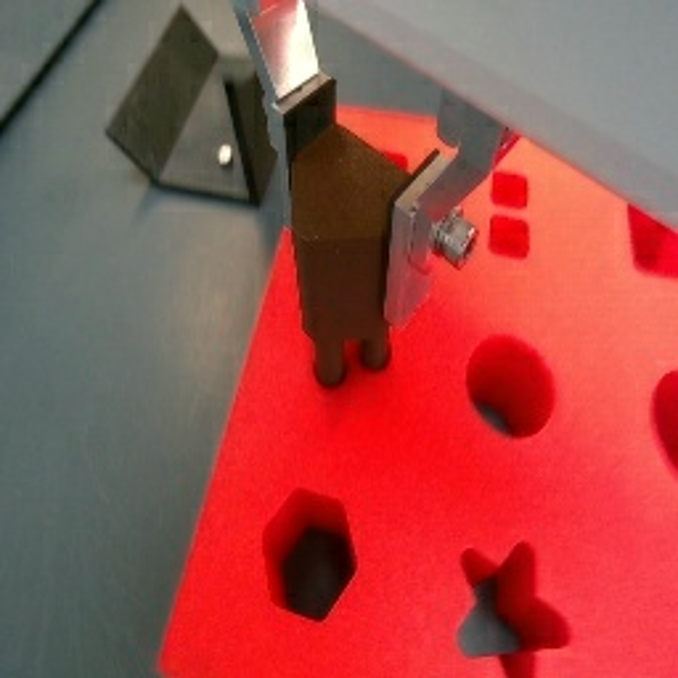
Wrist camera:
<question>Depth estimate for the point at 435,64, please. In millimeters, please.</question>
<answer>Approximately 77mm.</answer>
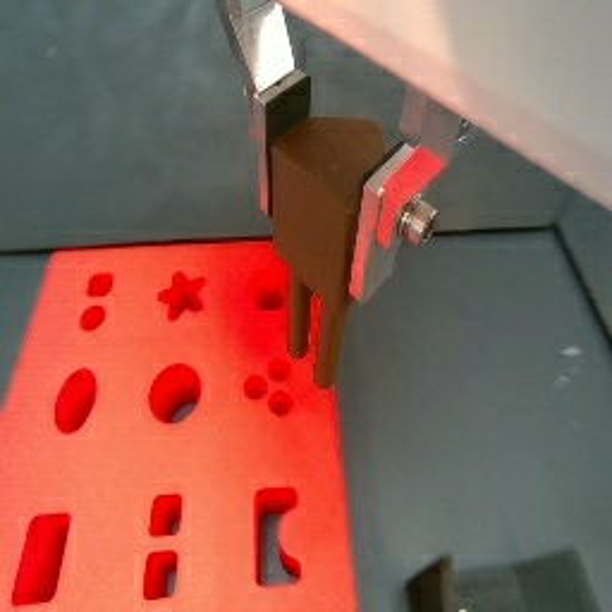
<question>Depth estimate for the point at 450,273, please. In millimeters, please.</question>
<answer>Approximately 389mm.</answer>
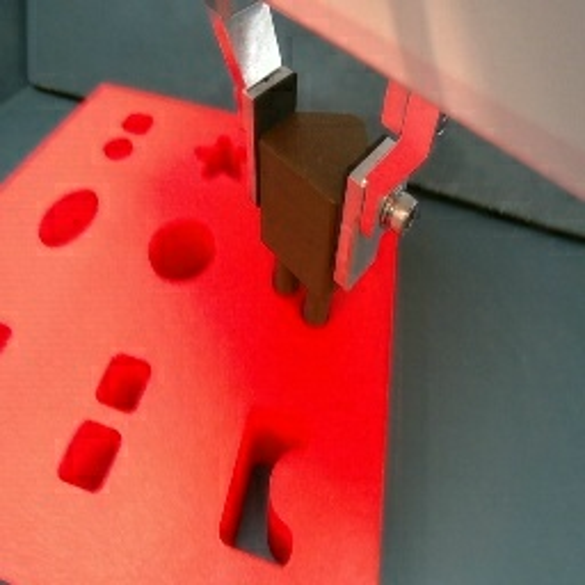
<question>Depth estimate for the point at 577,298, please. In millimeters, please.</question>
<answer>Approximately 265mm.</answer>
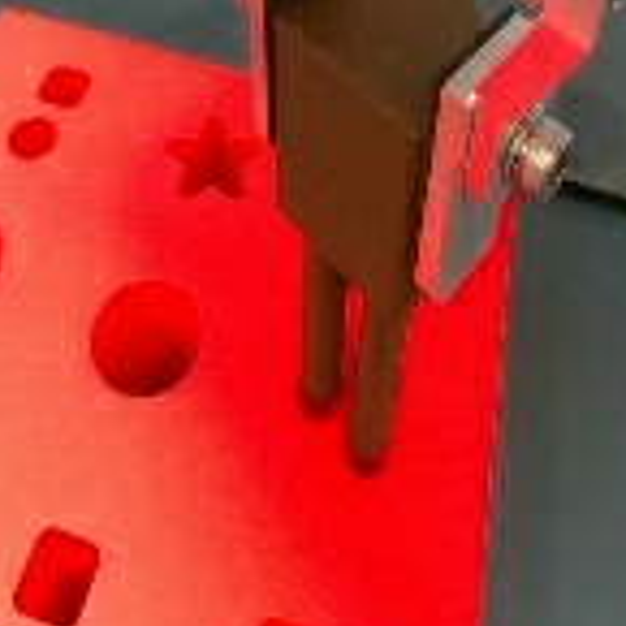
<question>Depth estimate for the point at 127,420, please. In millimeters, please.</question>
<answer>Approximately 204mm.</answer>
